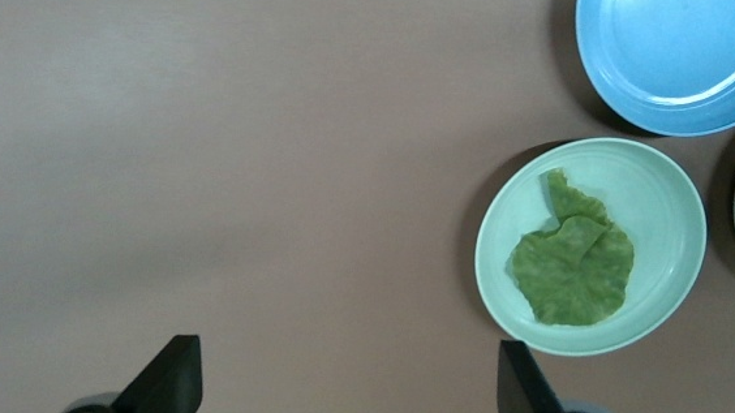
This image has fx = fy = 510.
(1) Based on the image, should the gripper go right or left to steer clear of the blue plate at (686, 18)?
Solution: Left.
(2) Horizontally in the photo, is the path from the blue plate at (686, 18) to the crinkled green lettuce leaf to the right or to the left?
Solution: Left.
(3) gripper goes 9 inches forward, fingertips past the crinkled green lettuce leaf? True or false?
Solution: False.
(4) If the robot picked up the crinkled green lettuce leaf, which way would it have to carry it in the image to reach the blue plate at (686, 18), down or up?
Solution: Up.
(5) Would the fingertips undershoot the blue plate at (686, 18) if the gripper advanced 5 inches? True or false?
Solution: True.
